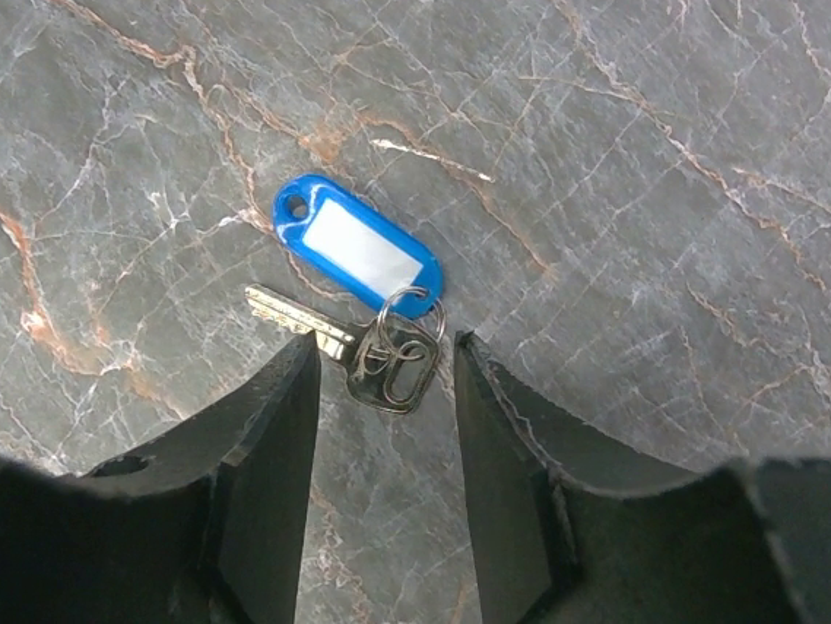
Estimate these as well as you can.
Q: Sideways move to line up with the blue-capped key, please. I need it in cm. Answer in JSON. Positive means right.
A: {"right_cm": -1.4}
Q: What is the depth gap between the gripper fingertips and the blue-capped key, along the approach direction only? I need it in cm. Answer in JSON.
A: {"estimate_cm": 3.0}
